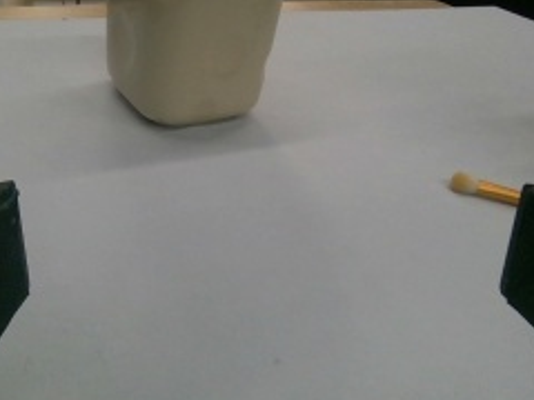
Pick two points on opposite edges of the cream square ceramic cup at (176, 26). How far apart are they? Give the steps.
True span ≈ 9.7 cm
Edges: (107, 26), (277, 26)
Span in the image = 277 - 107 = 170 px
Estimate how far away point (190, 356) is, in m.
0.168
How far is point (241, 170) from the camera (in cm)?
26.5
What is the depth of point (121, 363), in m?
0.163
